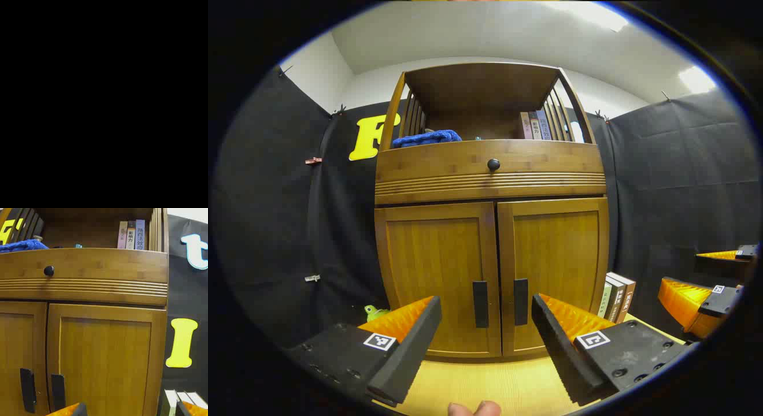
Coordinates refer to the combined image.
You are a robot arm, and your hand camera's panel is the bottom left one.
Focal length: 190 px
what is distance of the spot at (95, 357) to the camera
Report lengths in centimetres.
40.2 centimetres
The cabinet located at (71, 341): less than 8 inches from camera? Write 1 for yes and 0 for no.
0
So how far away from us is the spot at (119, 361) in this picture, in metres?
0.395 metres
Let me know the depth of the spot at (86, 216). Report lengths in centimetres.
83.8 centimetres
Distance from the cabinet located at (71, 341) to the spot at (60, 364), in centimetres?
7.0 centimetres
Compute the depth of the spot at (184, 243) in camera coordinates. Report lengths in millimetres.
1008 millimetres
